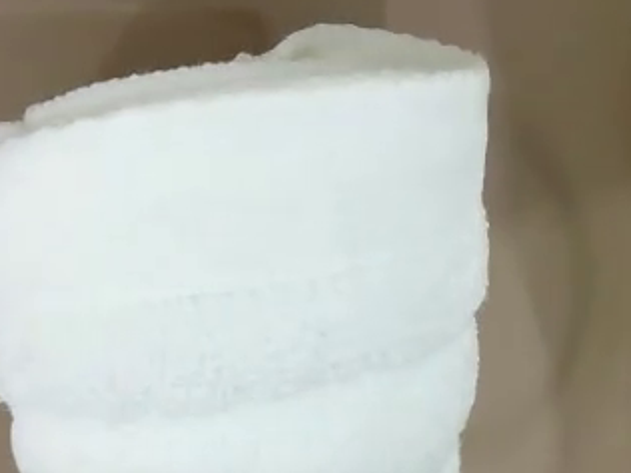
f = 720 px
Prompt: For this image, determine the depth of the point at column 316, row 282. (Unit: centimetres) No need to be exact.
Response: The distance between the camera and the point at column 316, row 282 comes out to 8 centimetres.

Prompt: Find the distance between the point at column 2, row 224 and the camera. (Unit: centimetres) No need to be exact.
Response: In camera coordinates, the point at column 2, row 224 has a depth of 8 centimetres.

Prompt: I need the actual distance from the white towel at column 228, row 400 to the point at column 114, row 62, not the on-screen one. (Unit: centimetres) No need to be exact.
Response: A straight line from the white towel at column 228, row 400 to the point at column 114, row 62 would be 9 centimetres long.

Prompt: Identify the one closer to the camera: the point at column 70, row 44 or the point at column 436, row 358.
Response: Between the point at column 436, row 358 and the point at column 70, row 44, the nearer to the camera turns out to be the point at column 436, row 358.

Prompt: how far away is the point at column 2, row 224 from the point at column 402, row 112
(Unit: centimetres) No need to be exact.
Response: Going straight from the point at column 402, row 112 to the point at column 2, row 224 covers 5 centimetres.

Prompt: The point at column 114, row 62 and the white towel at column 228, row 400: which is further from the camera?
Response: Of the point at column 114, row 62 and the white towel at column 228, row 400, the camera is farther from the point at column 114, row 62.

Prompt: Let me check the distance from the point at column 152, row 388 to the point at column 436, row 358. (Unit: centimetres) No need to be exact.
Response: The real-world distance between the point at column 152, row 388 and the point at column 436, row 358 is approximately 4 centimetres.

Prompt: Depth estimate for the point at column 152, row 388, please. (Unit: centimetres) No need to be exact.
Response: Seen from the camera, the point at column 152, row 388 lies at a depth of 8 centimetres.

